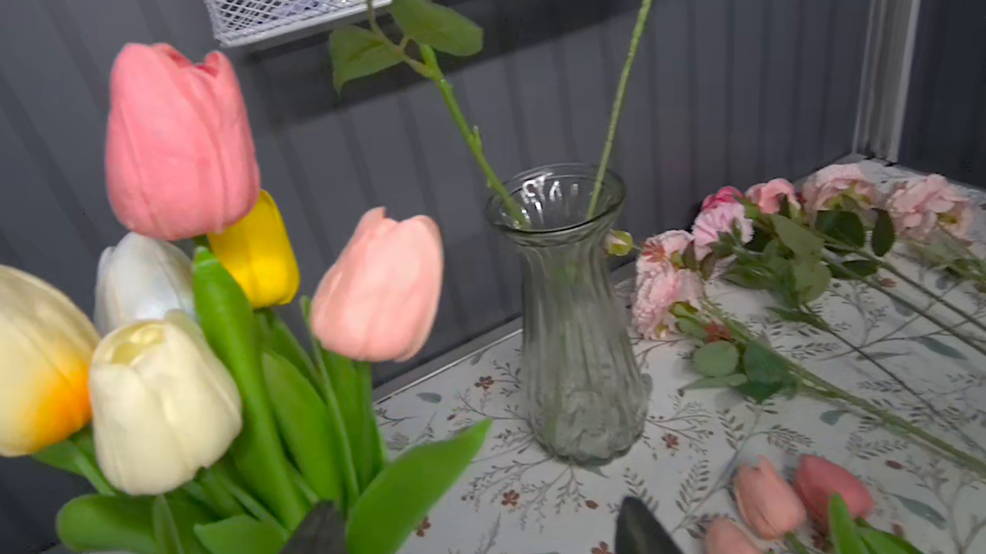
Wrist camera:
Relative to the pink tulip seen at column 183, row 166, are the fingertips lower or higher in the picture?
lower
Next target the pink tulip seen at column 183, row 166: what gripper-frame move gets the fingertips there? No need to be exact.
3 inches left, then 2 inches up, then 2 inches forward
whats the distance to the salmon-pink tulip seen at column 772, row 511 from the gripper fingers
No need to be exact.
roughly 13 inches
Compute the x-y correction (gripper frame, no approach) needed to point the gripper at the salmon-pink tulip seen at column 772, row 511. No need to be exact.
8 inches right, then 9 inches down
